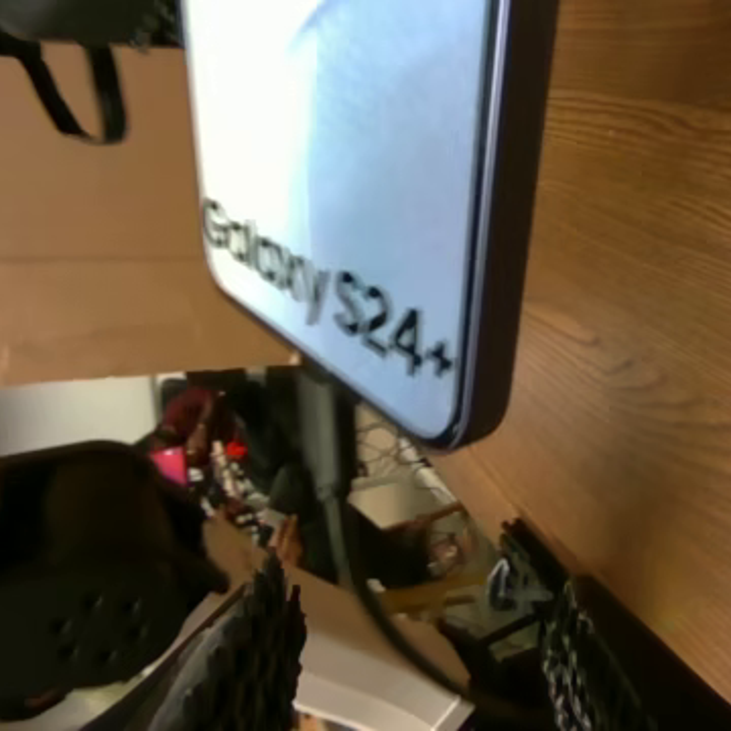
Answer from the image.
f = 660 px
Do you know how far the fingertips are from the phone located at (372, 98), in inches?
2.7
